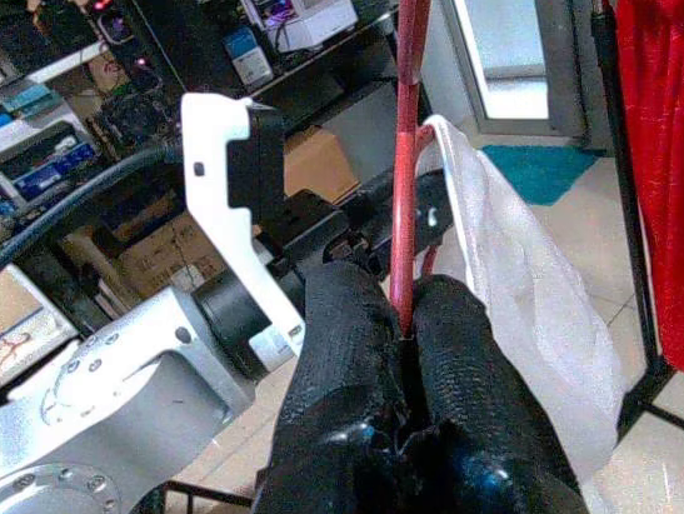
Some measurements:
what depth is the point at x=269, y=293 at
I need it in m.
0.181 m
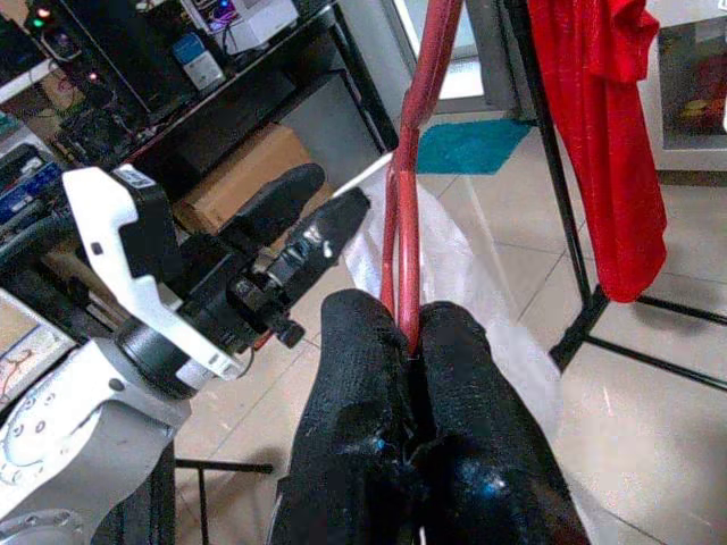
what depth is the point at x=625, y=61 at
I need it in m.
0.518 m
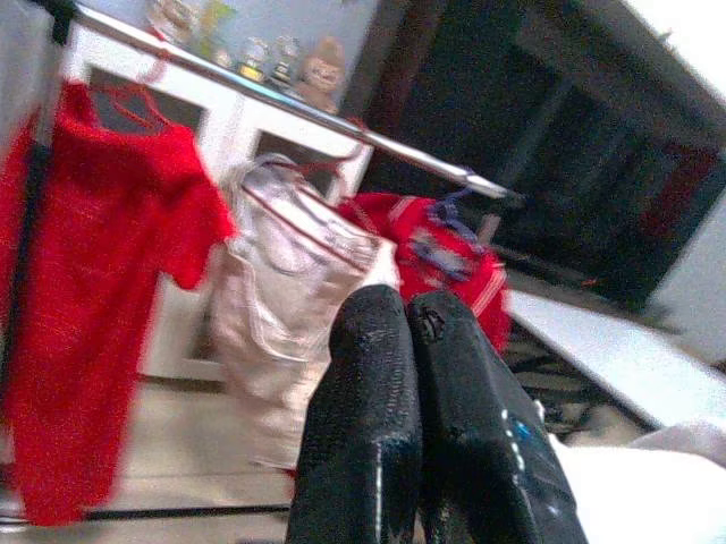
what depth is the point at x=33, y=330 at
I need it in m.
0.644 m
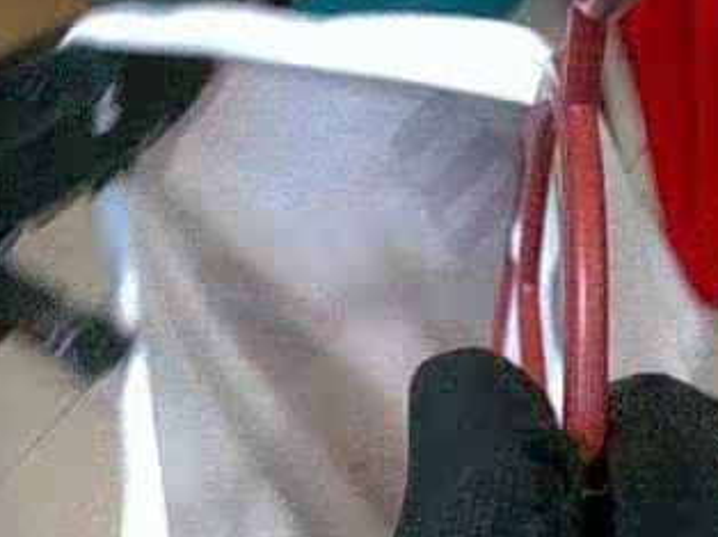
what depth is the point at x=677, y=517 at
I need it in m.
0.066 m
